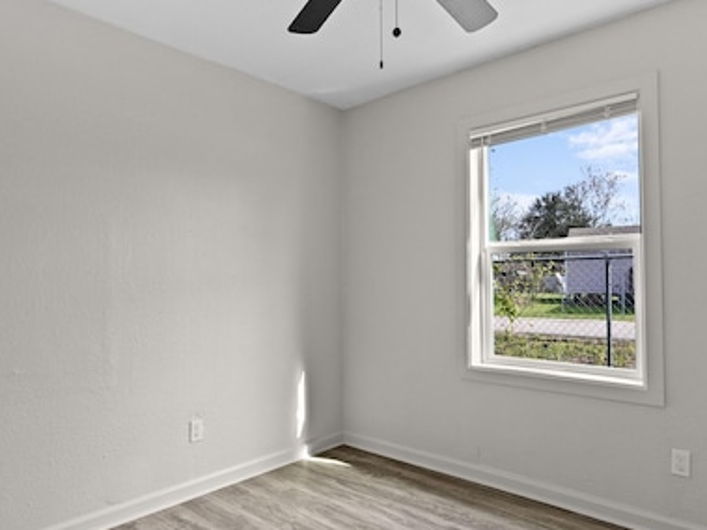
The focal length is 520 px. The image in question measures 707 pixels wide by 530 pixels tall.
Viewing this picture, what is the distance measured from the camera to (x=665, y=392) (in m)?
2.37

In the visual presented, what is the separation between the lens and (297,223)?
351cm

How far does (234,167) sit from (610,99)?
2.07 metres

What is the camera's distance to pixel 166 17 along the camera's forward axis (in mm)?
2573

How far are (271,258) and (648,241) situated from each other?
211 cm

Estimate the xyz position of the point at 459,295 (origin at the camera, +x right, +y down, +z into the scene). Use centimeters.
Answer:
(65, 19, 315)

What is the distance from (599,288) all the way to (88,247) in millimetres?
2568

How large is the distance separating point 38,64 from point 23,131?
0.32 m

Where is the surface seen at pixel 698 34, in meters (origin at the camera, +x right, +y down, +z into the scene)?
(1.53, -1.01, 2.35)

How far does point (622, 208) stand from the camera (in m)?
2.65

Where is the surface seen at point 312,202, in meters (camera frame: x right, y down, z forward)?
(-0.28, -0.42, 3.63)

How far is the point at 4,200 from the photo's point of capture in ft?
7.40

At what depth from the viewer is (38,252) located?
2.33 metres

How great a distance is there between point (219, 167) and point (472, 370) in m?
1.91

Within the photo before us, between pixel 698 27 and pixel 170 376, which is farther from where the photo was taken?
pixel 170 376

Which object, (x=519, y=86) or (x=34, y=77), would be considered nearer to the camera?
(x=34, y=77)

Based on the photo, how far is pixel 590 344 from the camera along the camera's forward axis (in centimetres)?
272

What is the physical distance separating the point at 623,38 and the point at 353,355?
8.07 ft

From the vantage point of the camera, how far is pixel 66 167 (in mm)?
2447

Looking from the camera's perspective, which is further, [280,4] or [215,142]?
[215,142]

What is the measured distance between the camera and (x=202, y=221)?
2.96 meters
